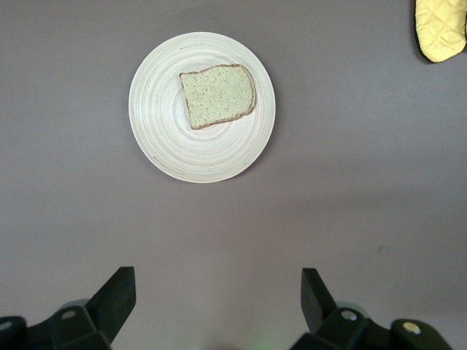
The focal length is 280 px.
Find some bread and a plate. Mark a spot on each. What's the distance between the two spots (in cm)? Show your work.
Bread: at (220, 91), depth ~ 57.5 cm
Plate: at (213, 153), depth ~ 60.9 cm
Gap across the image ~ 12.4 cm
Depth gap = 60.9 - 57.5 = 3.4 cm
Total distance = sqrt(gap across the image**2 + depth gap**2) = sqrt(12.4**2 + 3.4**2) = 12.9 cm
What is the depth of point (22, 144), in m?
0.636
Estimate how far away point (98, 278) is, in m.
0.681
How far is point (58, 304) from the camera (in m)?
0.694
